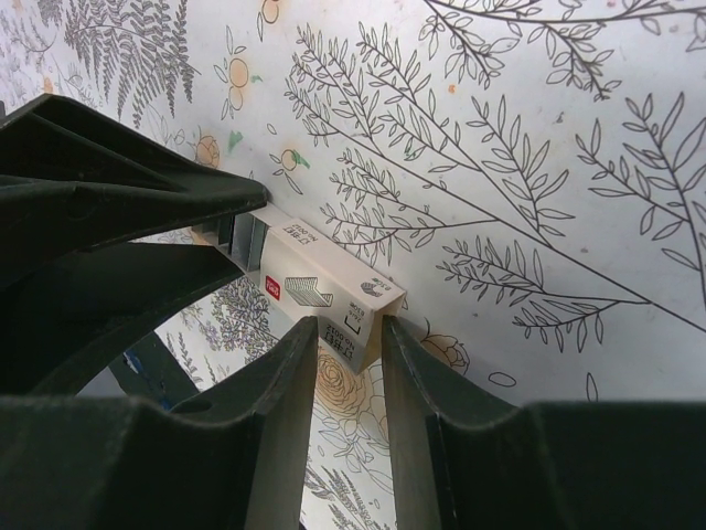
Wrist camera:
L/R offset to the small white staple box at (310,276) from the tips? From here, 14 mm to the left.
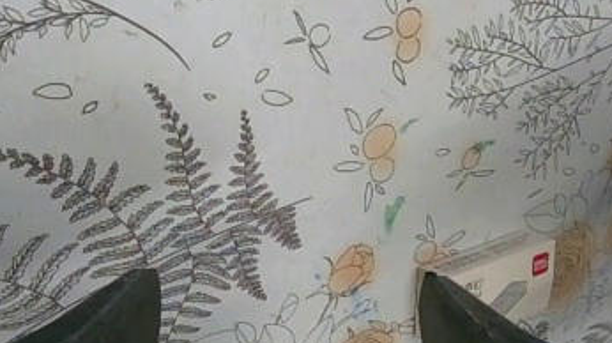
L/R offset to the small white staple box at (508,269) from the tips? From here, 77 mm to the right.
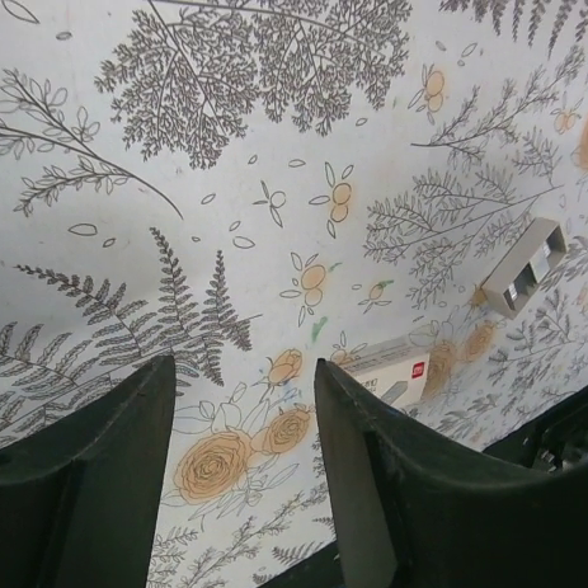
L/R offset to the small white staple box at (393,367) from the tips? From here, 72 mm to the right.
